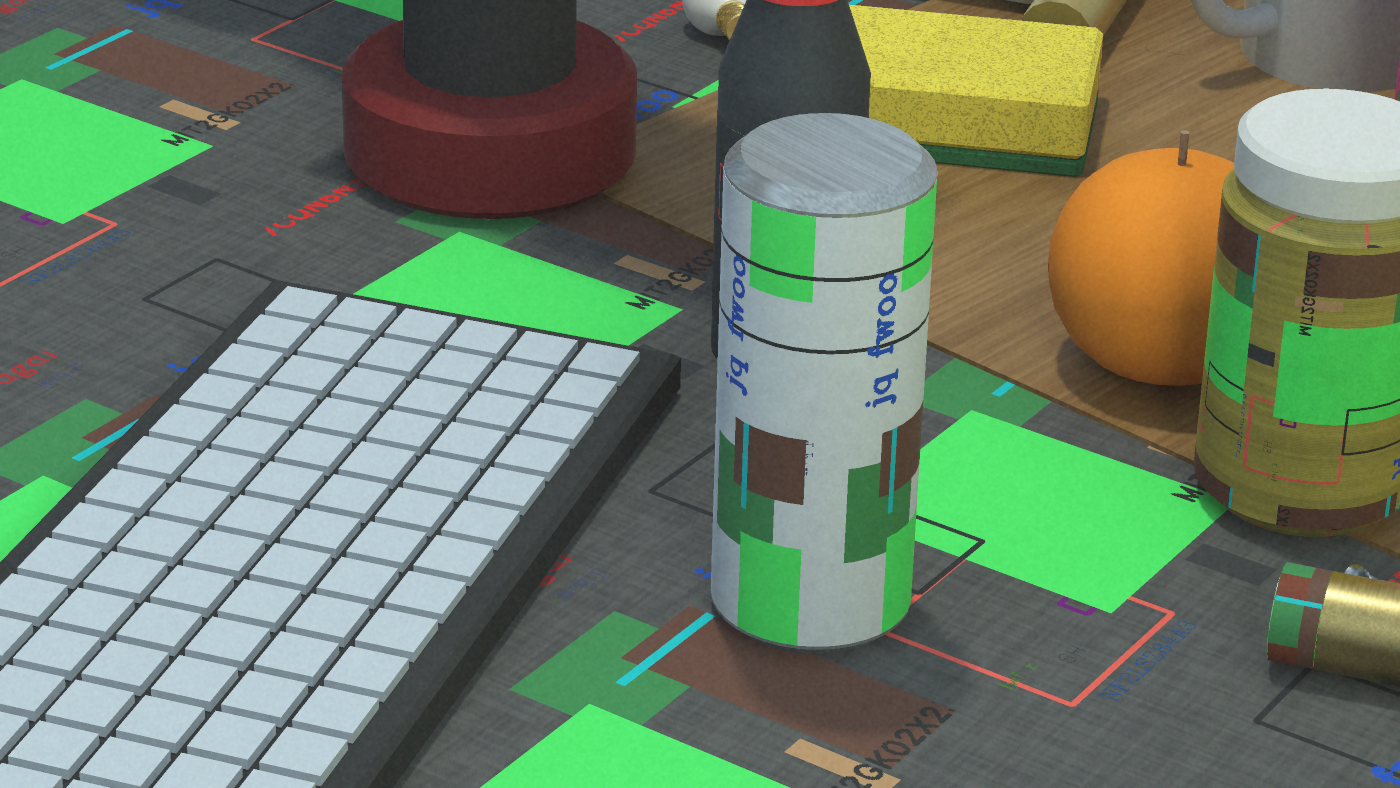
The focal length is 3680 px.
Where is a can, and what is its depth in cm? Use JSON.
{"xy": [820, 379], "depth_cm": 91.4}
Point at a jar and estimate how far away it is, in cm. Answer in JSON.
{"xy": [1306, 318], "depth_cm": 97.4}
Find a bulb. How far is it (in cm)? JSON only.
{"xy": [714, 15], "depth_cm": 128.4}
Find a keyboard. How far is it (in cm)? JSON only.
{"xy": [307, 545], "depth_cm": 96.9}
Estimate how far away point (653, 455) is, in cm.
104.6
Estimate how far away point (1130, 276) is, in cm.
104.7
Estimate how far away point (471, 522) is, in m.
0.979
